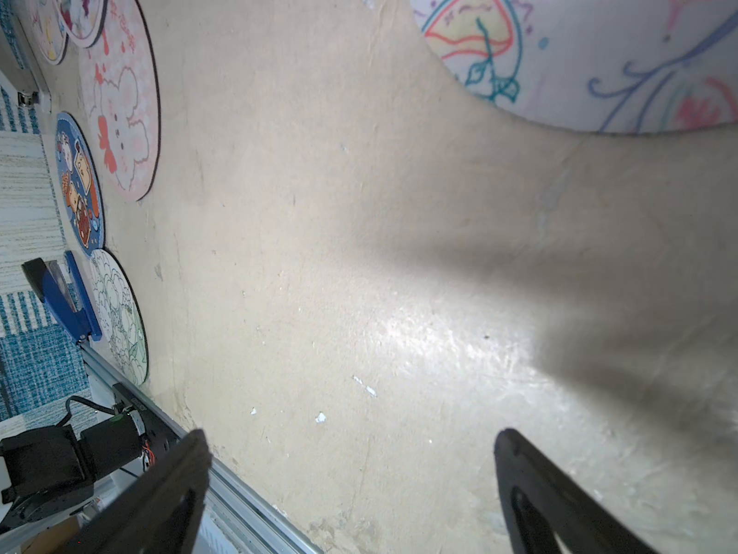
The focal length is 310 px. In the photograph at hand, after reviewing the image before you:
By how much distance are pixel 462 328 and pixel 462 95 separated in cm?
8.4

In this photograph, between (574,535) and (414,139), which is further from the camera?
(414,139)

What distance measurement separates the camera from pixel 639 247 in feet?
0.319

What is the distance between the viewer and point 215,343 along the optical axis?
26.5 cm

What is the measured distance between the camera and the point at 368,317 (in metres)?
0.161

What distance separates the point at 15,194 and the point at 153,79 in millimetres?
532

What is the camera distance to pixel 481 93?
11.2 centimetres

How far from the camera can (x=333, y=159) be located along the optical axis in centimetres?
15.4

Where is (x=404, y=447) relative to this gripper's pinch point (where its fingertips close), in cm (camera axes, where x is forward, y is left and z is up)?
(6.9, -2.3, -3.3)

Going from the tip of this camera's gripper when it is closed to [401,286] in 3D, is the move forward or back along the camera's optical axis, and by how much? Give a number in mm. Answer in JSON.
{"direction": "forward", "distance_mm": 51}

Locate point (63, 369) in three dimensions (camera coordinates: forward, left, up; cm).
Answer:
(59.6, 62.0, -17.4)

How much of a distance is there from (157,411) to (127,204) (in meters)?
0.251

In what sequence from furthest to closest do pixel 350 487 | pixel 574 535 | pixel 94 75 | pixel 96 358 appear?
pixel 96 358
pixel 94 75
pixel 350 487
pixel 574 535

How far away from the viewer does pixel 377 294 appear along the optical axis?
155mm

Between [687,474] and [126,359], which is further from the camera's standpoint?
[126,359]

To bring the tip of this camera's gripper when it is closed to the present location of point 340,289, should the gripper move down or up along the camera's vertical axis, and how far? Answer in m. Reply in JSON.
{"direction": "up", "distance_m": 0.044}

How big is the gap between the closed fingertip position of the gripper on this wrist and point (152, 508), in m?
0.052

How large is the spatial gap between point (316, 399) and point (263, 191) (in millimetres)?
127

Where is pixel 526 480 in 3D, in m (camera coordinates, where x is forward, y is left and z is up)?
(0.082, -0.040, -0.048)

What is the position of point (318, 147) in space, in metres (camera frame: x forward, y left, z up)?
(0.158, 0.026, 0.062)

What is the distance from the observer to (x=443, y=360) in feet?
0.464

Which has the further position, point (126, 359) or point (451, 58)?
point (126, 359)

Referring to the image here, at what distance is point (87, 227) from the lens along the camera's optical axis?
0.412 metres

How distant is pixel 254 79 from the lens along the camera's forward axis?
174 millimetres

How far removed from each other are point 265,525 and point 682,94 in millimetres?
363

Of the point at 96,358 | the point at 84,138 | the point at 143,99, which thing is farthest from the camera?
the point at 96,358
